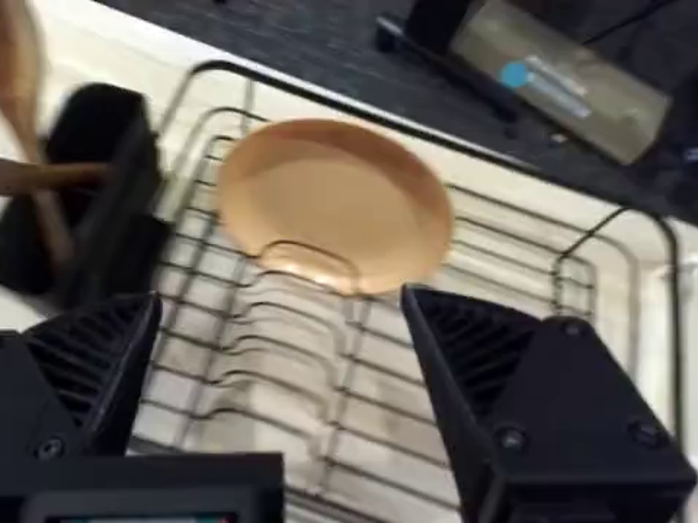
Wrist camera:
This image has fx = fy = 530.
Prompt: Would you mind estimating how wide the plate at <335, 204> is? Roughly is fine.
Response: 17cm

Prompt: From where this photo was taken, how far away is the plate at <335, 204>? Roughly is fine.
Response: 41cm

